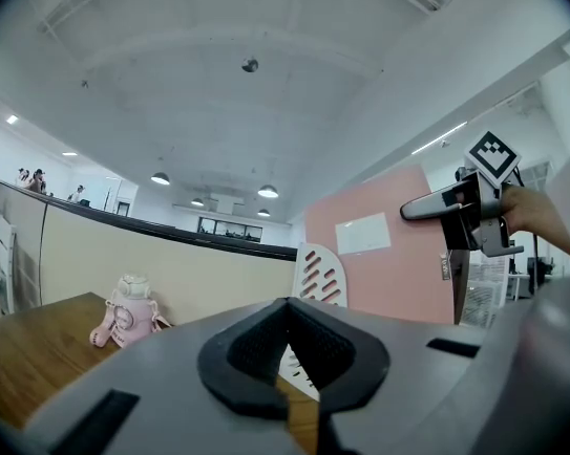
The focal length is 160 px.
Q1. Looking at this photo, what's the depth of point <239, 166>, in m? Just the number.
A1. 4.429

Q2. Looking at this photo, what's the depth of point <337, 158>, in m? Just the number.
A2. 2.696

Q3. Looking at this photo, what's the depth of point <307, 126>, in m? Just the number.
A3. 2.838

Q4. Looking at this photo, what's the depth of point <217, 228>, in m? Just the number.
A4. 6.208

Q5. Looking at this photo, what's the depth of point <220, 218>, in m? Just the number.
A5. 6.230

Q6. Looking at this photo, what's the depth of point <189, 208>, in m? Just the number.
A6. 5.966

